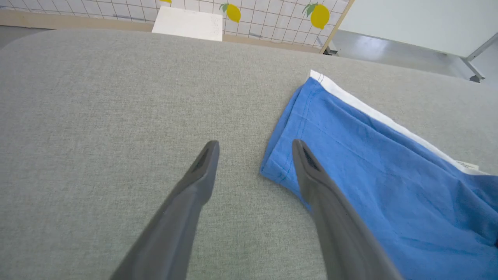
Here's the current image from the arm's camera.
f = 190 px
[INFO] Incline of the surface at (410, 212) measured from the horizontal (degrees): 6°
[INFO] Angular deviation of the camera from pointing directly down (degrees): 31°
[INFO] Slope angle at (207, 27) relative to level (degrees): 1°
